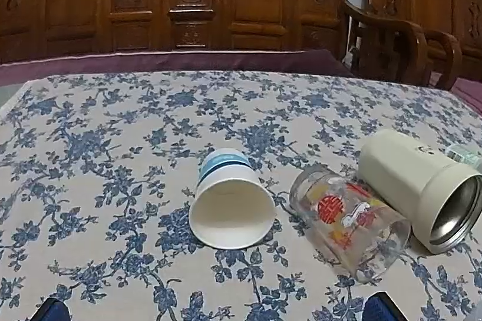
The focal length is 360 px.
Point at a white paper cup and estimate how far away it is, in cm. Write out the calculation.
Pixel: (233, 212)
Opposite edges: (196, 191), (276, 211)
Span in pixels = √((276 - 196)² + (211 - 191)²) = 82 px
Actual span ≈ 6.9 cm
Depth = focal length × actual span / span in pixels = 360 × 6.9 / 82 = 30.3 cm
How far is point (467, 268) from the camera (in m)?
0.300
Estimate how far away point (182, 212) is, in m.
0.355
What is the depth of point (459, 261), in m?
0.305
